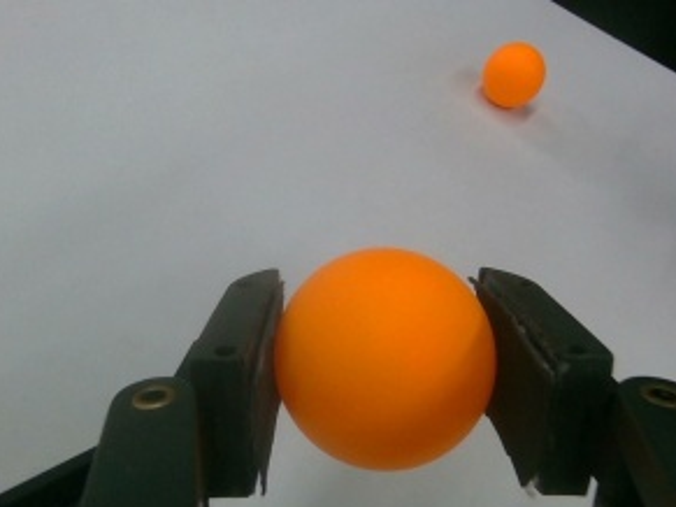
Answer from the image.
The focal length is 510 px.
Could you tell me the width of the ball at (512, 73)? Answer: 0.04 m.
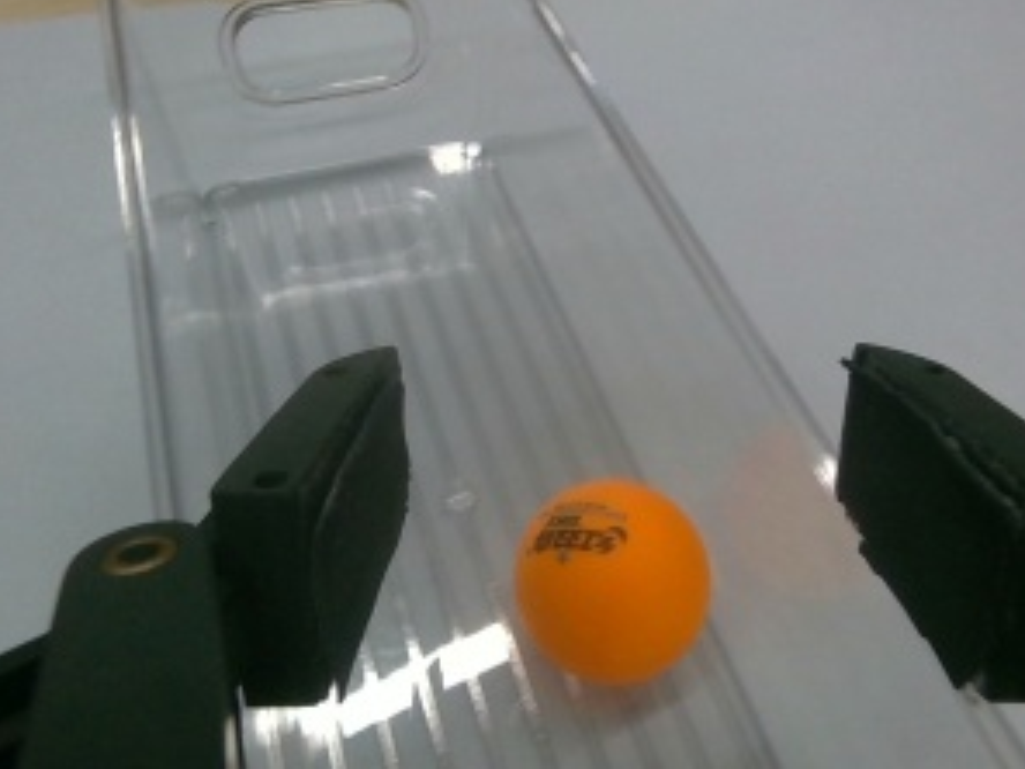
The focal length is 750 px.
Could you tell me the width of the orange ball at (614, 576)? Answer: 0.04 m.
